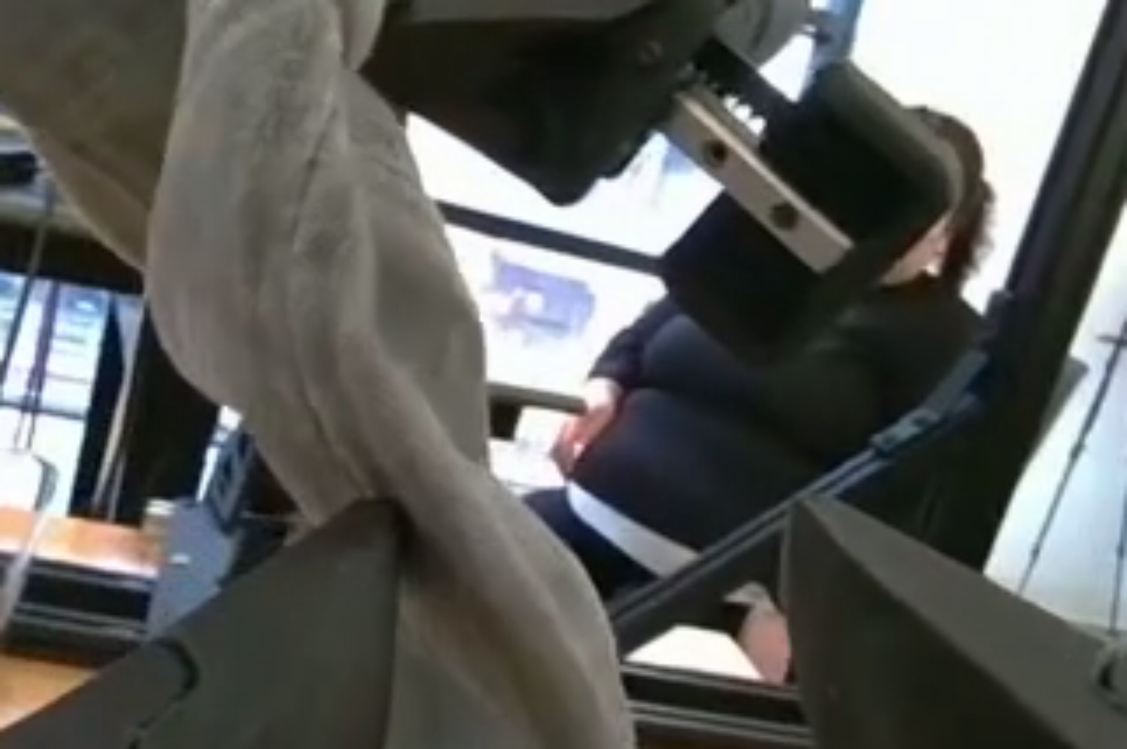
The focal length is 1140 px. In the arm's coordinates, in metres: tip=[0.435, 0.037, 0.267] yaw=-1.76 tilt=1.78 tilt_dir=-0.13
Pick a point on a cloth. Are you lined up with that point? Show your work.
Cloth: pixel (246, 180)
Spot straight below the gripper: (532, 658)
Offset right in the picture ≈ -0.040 m
Offset up in the picture ≈ 0.007 m
Picture right, in the arm's axes = (cos(yaw), sin(yaw)) = (cos(-1.76), sin(-1.76)) = (-0.188, -0.982)
Picture up, in the arm's axes = (-sin(yaw), cos(yaw)) = (0.982, -0.188)
Move = offset right * picture right + offset up * picture up = -0.040 * (-0.188, -0.982) + 0.007 * (0.982, -0.188) = (0.014, 0.038) m
Goal = tip + move = (0.435, 0.037) + (0.014, 0.038) = (0.449, 0.075) m
Distance to move = sqrt(0.014^2 + 0.038^2) = 0.040 m
Lined up (within 0.02 m)? 0.040 >= 0.02, so no
